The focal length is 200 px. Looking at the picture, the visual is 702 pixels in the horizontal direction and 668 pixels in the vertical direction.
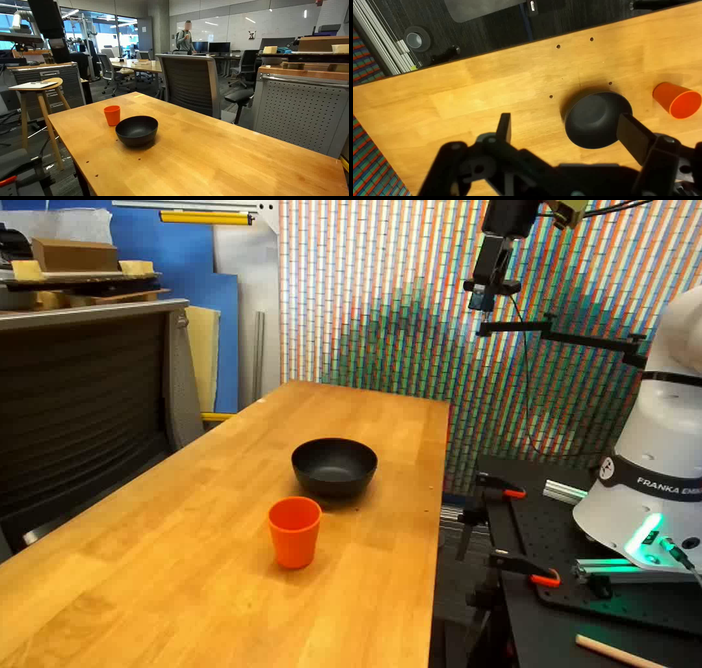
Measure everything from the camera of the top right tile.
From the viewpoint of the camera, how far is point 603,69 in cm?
51.1

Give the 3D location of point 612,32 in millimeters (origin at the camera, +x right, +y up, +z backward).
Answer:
(197, 156, -470)

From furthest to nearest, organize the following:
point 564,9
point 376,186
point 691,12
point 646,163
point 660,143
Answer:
point 564,9 > point 376,186 > point 691,12 > point 660,143 > point 646,163

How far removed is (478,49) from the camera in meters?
1.244

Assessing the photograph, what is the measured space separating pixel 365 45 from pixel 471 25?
1.838 ft

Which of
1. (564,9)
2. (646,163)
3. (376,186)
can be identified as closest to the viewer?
(646,163)

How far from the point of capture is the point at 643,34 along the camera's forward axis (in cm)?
47.6

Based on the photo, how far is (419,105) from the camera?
0.531 m

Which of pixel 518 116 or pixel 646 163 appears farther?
pixel 518 116

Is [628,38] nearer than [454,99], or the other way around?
[628,38]

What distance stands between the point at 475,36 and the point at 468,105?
2.596ft

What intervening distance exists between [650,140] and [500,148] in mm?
90

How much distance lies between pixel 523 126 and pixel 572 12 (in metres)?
0.872

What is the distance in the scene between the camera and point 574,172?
0.091 metres

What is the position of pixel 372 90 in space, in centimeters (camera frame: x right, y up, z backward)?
(-39.6, 2.0, -50.9)

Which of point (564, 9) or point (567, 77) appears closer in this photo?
point (567, 77)

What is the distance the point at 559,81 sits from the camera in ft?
1.704

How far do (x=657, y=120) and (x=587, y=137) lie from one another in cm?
21.7

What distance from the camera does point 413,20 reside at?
1.146 meters

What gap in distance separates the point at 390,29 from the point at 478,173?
136.1 centimetres

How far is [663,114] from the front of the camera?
22.89 inches

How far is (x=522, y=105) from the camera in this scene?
1.793ft

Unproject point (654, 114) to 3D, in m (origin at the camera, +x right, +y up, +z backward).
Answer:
(0.366, -0.047, -0.580)
